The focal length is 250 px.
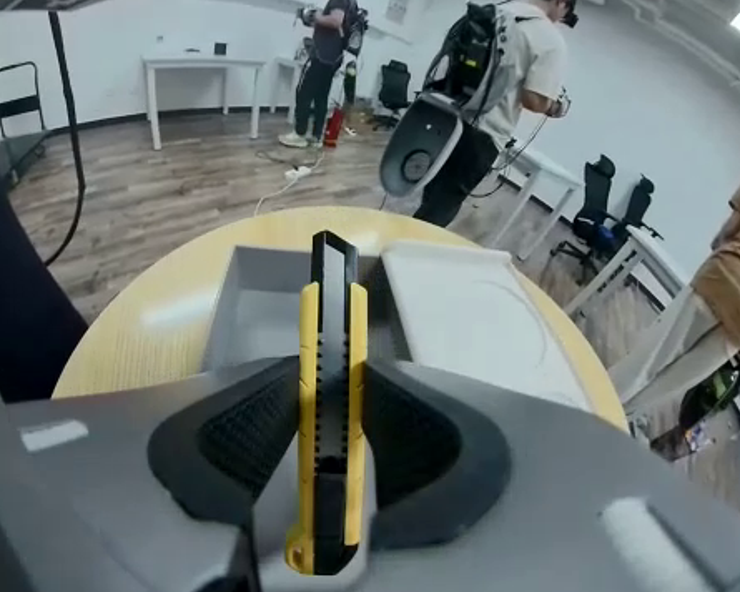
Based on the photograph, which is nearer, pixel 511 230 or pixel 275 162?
pixel 275 162

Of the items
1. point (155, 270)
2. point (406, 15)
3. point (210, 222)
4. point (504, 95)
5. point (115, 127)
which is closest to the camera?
point (155, 270)

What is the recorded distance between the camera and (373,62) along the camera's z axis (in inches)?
106.49

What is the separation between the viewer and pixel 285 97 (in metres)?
2.484

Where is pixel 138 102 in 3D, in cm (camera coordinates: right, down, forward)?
(-242.1, -191.5, 144.0)

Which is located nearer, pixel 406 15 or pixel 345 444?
pixel 345 444

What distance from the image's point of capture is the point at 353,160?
2.168 meters

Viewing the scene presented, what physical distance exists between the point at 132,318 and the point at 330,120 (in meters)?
2.593

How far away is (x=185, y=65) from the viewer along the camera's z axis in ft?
3.190

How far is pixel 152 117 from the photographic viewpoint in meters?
1.164

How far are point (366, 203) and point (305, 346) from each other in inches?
69.29

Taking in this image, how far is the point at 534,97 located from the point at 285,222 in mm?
944

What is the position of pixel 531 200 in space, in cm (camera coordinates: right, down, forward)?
(208.5, -110.6, 279.8)

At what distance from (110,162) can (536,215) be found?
4.085 meters

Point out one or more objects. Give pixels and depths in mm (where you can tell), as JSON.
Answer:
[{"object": "round yellow table", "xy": [132, 326], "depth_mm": 153}, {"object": "backpack", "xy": [471, 55], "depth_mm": 611}, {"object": "open grey box", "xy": [241, 303]}]

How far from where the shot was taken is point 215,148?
162.9 centimetres

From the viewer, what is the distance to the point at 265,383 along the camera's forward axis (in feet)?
0.278

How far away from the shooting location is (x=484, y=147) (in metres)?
0.811
